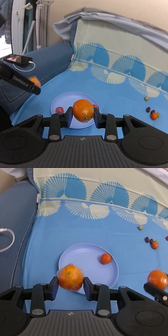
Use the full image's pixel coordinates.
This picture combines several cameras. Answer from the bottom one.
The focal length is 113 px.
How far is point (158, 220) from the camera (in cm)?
67.1
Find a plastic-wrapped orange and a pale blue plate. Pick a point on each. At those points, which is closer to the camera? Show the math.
Plastic-wrapped orange: pixel (70, 277), depth ~ 13.2 cm
Pale blue plate: pixel (87, 257), depth ~ 41.4 cm
Depths: 13.2 < 41.4
Closer: plastic-wrapped orange
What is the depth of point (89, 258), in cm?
40.9
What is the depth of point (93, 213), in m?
0.620
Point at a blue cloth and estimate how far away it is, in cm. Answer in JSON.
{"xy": [128, 245], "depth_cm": 48.2}
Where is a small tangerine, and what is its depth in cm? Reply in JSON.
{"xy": [105, 258], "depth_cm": 38.9}
